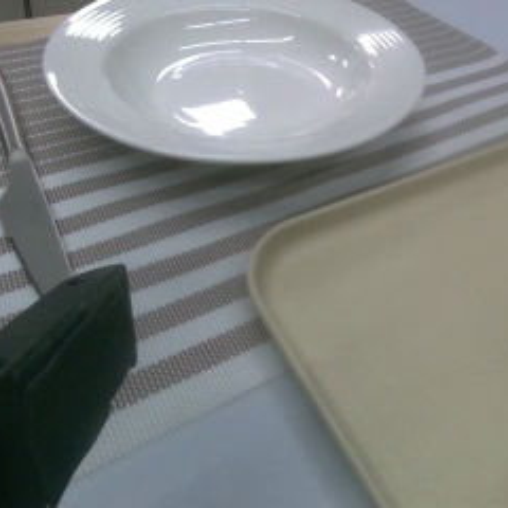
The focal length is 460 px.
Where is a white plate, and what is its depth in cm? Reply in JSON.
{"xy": [250, 81], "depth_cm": 29.1}
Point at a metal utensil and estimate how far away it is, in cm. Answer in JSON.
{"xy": [26, 214], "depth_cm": 20.7}
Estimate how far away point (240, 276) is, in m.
0.20
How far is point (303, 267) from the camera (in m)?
0.20
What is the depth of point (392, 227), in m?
0.22
